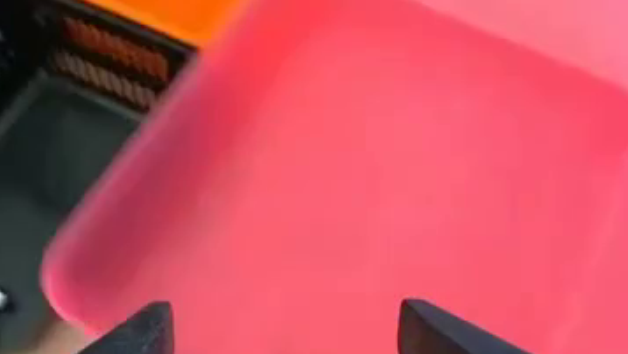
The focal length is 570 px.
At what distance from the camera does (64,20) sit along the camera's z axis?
0.822 ft

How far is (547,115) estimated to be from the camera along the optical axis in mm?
301

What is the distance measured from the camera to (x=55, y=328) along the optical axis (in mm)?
229

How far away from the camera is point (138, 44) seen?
242mm

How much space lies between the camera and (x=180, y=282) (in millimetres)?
243

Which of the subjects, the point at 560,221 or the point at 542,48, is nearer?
the point at 560,221

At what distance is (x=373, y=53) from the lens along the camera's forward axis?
1.014 ft

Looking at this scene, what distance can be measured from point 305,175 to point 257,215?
1.21 inches

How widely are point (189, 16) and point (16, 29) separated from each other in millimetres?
89

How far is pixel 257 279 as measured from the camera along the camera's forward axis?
0.814 ft

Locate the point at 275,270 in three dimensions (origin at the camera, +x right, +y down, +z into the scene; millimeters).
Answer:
(-18, 41, 251)

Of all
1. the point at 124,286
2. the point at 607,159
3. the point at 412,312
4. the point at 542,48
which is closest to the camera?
the point at 412,312

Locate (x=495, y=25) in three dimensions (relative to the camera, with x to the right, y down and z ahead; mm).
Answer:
(93, -78, 320)

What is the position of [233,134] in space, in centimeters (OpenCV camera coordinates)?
(-4.0, -2.0, 27.4)

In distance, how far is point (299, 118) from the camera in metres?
0.287

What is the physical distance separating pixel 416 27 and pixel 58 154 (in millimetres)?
197

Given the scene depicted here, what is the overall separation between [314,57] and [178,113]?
0.110 m

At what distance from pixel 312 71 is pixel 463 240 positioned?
112 millimetres

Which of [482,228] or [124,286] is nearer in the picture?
[124,286]

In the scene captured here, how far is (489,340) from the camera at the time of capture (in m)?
0.089

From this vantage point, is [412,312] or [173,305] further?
[173,305]

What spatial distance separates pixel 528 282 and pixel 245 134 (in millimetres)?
144

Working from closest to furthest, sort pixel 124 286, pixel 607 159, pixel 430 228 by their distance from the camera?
pixel 124 286 < pixel 430 228 < pixel 607 159
